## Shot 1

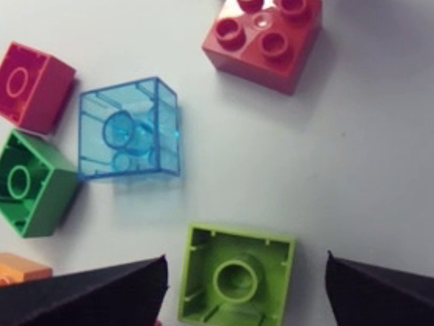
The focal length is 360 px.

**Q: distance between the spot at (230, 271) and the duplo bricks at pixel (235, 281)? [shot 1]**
3 mm.

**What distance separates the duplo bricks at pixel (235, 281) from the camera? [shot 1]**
108 mm.

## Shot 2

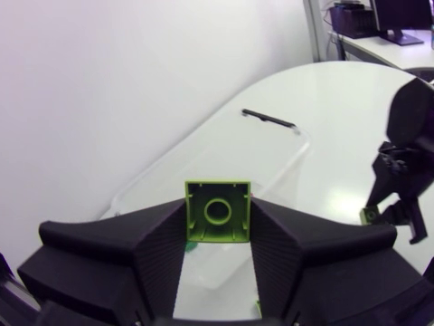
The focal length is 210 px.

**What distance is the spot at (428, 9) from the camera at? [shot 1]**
114 mm.

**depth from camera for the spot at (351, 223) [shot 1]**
113 mm.

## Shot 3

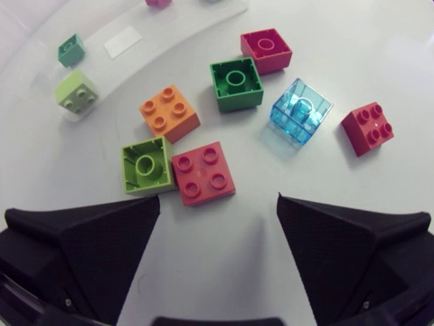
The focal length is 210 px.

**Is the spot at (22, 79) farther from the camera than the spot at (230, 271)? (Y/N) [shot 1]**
Y.

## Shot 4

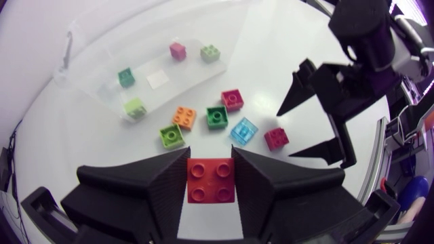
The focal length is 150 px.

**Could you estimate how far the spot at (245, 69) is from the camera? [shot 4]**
319 mm.

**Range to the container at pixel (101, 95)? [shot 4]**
152 mm.

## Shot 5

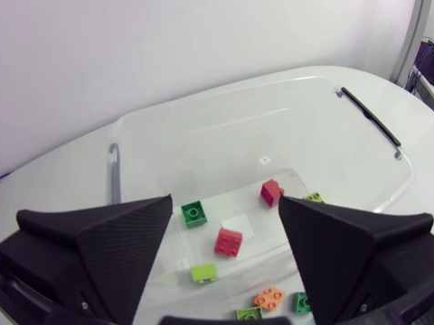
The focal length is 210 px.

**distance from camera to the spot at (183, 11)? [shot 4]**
127 mm.

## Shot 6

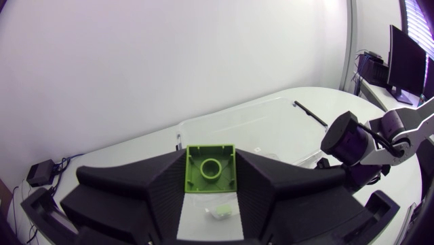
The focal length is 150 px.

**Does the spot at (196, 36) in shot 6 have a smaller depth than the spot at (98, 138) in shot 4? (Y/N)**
N.

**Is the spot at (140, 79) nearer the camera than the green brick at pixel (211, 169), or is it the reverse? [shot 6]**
The green brick at pixel (211, 169).

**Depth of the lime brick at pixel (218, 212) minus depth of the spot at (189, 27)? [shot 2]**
-451 mm.

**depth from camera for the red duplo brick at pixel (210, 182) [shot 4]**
93 mm.

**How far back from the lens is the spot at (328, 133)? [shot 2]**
479 mm.

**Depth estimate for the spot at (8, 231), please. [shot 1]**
150 mm.

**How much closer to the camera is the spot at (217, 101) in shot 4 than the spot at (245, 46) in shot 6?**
297 mm.

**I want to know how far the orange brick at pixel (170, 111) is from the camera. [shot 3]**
133 mm.

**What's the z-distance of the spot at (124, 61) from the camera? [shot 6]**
435 mm.

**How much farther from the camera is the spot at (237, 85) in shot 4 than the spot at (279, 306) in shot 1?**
194 mm.

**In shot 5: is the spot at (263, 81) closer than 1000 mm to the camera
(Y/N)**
Y.

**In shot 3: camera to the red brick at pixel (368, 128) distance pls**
116 mm.

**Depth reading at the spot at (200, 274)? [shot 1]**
110 mm.

